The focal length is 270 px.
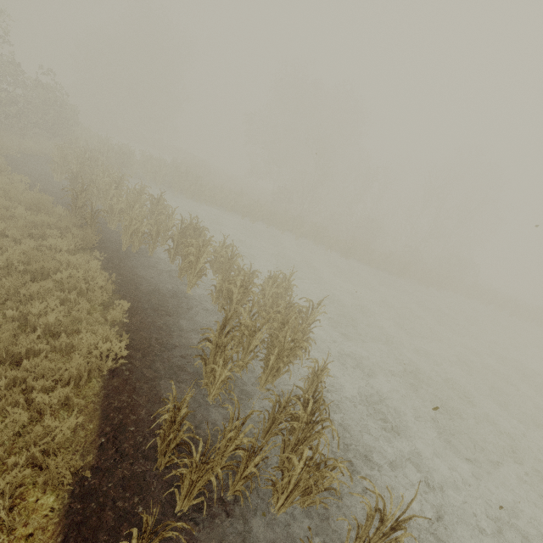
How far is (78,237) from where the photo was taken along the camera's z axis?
8891 mm

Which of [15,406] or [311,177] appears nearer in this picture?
[15,406]

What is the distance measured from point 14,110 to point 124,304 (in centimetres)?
1916

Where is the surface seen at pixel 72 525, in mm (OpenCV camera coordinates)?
(-2522, 3221, 3441)

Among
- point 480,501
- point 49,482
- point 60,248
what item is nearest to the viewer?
point 49,482

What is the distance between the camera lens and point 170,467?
4453mm

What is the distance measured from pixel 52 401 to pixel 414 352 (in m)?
13.2

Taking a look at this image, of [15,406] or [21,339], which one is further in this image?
[21,339]

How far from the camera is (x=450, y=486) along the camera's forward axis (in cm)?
647

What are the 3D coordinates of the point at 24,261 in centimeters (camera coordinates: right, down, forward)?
(-624, -25, 685)

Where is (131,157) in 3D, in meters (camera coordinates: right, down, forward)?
(-10.81, -8.79, 20.91)

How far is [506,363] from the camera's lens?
1616 cm

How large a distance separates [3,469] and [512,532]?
9.81 meters

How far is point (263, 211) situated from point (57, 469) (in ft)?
70.8

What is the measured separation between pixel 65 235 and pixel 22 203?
341 cm

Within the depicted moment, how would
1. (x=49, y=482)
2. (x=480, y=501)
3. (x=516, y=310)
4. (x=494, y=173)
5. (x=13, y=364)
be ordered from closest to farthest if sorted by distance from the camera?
(x=49, y=482), (x=13, y=364), (x=480, y=501), (x=516, y=310), (x=494, y=173)

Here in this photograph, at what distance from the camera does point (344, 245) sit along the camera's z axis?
23578 millimetres

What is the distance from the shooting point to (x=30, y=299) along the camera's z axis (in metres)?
6.43

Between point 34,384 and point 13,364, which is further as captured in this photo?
point 13,364

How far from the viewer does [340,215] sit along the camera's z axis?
110 feet

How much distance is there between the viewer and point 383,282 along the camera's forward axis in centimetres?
2214

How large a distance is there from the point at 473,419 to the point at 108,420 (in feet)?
37.1

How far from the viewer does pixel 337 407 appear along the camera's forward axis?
7.30m
